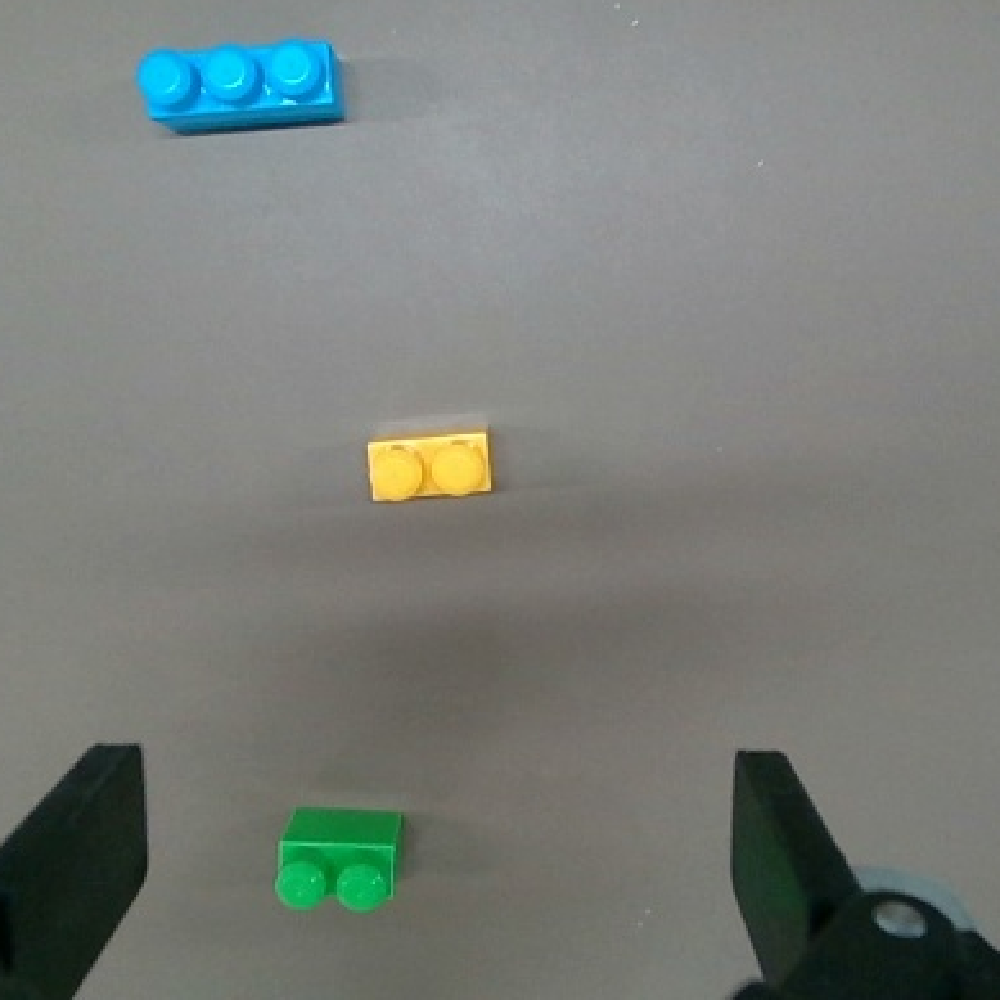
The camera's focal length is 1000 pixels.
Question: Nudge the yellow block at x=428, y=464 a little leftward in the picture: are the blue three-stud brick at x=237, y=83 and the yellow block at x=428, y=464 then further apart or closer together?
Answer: Closer together

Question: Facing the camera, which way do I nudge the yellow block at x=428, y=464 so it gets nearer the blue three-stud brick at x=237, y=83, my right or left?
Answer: Right

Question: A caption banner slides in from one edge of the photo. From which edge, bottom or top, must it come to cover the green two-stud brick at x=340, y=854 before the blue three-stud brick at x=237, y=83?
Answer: Bottom

